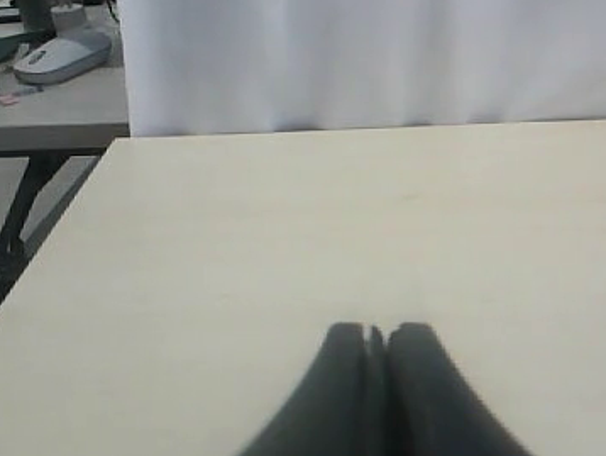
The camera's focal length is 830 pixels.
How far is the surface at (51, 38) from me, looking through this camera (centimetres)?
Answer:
94.1 cm
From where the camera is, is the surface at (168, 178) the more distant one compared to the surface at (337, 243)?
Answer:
yes
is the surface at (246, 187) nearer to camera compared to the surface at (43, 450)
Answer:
no
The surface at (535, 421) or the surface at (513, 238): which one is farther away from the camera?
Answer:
the surface at (513, 238)
